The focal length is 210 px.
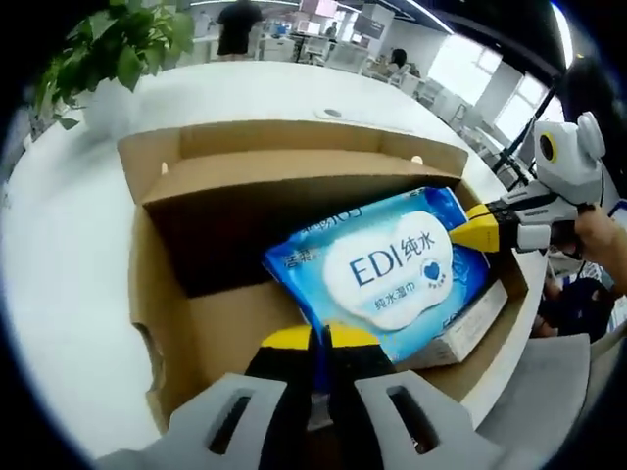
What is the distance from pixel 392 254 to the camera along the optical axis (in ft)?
0.45

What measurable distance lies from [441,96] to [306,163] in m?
5.15

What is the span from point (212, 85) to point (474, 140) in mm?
2606

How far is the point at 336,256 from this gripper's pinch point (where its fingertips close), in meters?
0.04

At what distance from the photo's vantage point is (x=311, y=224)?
0.15 metres

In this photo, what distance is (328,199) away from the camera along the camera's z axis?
0.455ft

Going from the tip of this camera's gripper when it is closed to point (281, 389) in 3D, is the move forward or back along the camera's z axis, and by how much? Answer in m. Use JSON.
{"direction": "back", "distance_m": 0.071}

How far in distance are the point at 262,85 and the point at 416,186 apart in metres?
0.48

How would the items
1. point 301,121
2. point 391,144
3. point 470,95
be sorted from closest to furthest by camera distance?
point 301,121, point 391,144, point 470,95

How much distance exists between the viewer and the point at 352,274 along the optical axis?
0.409 ft

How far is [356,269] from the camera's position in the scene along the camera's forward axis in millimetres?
126

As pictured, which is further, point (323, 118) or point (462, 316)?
point (323, 118)

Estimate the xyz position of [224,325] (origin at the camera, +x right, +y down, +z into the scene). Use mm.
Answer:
(-73, 70, 134)

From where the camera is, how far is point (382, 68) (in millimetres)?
2172

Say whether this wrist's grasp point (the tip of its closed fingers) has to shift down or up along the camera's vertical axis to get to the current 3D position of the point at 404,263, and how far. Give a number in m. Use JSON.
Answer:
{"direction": "up", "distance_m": 0.029}

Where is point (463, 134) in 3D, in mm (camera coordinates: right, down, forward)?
(1743, -1204, 1869)

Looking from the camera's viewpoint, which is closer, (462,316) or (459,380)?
(459,380)

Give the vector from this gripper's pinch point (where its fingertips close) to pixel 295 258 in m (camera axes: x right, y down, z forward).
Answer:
(-0.013, -0.035, 0.001)

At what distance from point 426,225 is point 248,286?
0.15 m

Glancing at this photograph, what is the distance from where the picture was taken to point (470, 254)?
0.15m

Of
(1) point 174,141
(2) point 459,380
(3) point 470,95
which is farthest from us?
(3) point 470,95

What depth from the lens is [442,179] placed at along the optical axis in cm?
17.9

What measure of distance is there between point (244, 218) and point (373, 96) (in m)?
0.71

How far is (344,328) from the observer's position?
10.1cm

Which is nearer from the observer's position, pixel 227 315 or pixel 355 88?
pixel 227 315

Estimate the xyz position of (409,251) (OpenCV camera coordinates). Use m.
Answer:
(0.063, 0.013, 0.140)

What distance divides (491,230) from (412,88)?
447.8 centimetres
